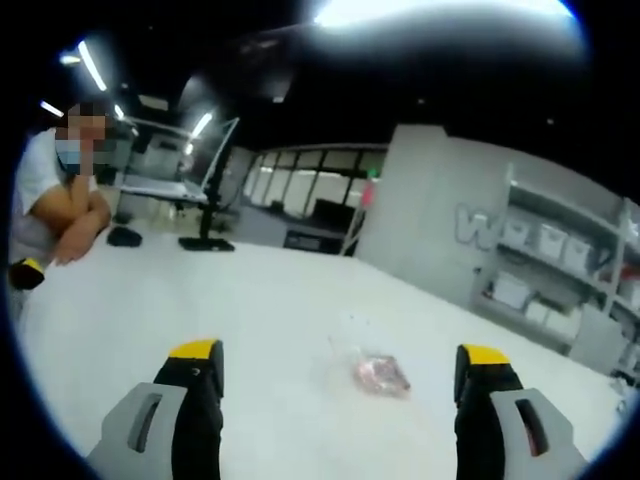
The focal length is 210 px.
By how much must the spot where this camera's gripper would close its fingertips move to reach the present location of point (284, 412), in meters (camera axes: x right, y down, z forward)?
(-0.059, 0.106, 0.029)

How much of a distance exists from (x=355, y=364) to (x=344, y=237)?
269.6 centimetres

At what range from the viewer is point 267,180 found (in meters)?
5.279

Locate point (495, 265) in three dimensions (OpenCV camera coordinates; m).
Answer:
(1.742, 0.193, 1.774)

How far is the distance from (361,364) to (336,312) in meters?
0.168

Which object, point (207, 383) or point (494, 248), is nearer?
point (207, 383)

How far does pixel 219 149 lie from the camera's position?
49.2 cm

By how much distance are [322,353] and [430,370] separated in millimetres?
189

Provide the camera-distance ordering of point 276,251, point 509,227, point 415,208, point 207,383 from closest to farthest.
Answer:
point 207,383 → point 276,251 → point 509,227 → point 415,208

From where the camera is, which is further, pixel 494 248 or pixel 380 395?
pixel 494 248

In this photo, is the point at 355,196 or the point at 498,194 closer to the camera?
the point at 498,194

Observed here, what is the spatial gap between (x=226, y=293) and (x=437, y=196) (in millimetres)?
2594

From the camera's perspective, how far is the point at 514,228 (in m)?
1.600

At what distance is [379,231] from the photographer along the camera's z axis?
2847mm

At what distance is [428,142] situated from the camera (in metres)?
2.473

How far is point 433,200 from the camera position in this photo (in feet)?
7.786

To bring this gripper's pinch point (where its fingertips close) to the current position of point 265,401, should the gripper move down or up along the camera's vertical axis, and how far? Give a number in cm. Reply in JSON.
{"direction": "down", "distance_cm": 9.9}

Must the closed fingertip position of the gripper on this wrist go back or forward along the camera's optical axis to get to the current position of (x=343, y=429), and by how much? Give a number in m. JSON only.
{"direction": "forward", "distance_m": 0.024}

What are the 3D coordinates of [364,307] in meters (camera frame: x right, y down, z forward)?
(0.078, 0.149, 0.507)

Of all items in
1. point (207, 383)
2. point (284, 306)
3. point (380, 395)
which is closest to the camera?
point (207, 383)

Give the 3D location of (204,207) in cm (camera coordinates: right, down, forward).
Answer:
(-45.9, -14.3, 64.8)

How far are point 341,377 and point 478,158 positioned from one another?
9.240 ft

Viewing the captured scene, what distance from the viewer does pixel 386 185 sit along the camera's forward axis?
2.863 metres

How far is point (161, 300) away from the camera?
0.768ft

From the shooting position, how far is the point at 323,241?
8.742ft

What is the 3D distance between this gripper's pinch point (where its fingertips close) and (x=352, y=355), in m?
0.197

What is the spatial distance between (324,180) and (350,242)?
5.899 feet
